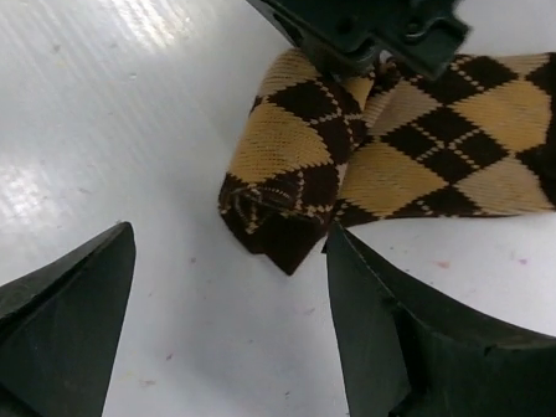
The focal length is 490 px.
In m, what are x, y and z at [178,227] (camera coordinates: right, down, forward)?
(-0.044, 0.008, 0.211)

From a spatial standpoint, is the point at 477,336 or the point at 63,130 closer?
the point at 477,336

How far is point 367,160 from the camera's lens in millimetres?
223

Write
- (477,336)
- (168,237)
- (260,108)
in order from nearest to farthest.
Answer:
1. (477,336)
2. (260,108)
3. (168,237)

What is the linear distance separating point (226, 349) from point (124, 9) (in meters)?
0.15

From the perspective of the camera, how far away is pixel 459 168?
22.7cm

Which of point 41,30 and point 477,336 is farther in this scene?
point 41,30

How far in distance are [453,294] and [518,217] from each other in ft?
0.16

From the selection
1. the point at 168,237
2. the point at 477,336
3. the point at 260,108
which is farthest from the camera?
the point at 168,237

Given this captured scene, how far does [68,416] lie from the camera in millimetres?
97

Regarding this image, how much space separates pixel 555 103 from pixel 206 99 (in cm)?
16.2

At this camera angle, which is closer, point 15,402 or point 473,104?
point 15,402

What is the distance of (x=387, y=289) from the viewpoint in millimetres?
97

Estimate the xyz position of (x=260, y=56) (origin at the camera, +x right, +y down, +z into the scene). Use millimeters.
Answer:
(-8, -68, 215)

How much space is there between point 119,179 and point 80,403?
0.12 m

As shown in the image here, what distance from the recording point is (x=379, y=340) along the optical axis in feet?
0.30

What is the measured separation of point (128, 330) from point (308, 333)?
8.0 cm

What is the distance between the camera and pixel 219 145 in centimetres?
21.3

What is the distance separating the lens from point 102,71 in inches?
7.92

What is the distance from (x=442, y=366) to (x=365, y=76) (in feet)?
0.51

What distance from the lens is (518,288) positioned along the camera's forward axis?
0.25 metres

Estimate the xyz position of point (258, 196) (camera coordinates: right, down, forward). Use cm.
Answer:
(-0.8, -0.5, 18.4)

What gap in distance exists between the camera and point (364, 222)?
0.742 feet
